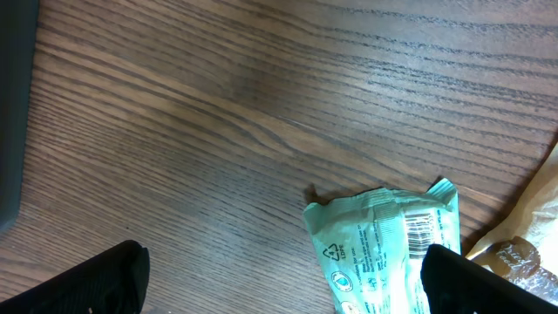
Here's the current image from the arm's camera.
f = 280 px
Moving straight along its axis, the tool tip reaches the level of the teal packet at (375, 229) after 0.044 m.
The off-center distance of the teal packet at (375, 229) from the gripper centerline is 0.050 m to the right.
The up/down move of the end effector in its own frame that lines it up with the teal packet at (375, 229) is 0.026 m down.
